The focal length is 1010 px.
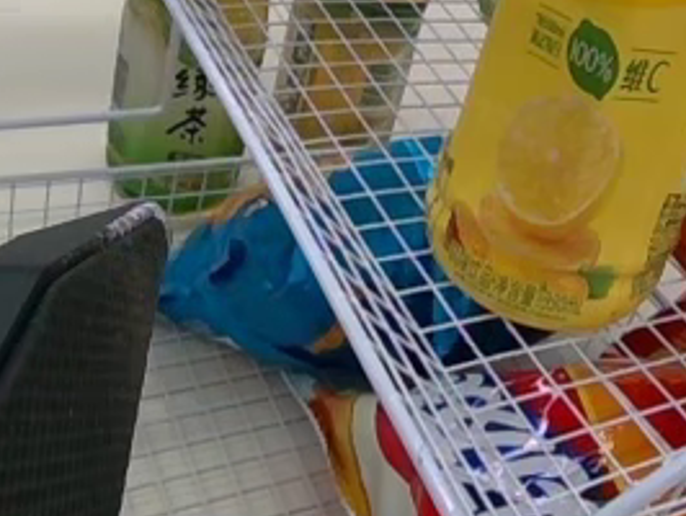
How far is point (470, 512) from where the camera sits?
0.17m

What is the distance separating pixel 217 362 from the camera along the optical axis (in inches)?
15.54

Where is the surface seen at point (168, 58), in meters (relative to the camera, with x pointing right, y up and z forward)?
(-0.063, 0.073, 0.370)

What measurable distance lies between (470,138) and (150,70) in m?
0.22

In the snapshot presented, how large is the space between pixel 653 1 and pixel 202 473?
246 mm

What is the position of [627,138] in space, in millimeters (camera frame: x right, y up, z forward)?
(54, 23, 187)

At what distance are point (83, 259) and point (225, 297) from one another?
25.7cm

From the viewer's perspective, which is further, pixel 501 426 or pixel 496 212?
pixel 501 426

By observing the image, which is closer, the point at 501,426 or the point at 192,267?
the point at 501,426

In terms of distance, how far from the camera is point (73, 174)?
37.9 centimetres

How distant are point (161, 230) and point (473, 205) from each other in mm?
124

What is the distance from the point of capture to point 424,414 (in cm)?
18.8

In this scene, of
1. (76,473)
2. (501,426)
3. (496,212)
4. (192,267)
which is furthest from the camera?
(192,267)

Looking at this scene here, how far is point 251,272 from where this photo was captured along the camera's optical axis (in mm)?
309

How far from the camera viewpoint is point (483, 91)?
0.686 ft

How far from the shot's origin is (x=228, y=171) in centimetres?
44.4

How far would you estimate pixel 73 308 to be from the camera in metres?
0.08

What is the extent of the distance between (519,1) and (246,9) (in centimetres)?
19.3

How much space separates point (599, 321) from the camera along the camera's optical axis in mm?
216

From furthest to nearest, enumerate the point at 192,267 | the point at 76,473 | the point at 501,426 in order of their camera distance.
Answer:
the point at 192,267
the point at 501,426
the point at 76,473

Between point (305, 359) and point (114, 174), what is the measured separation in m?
0.10

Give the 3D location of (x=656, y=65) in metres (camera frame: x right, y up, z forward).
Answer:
(0.057, 0.035, 0.177)
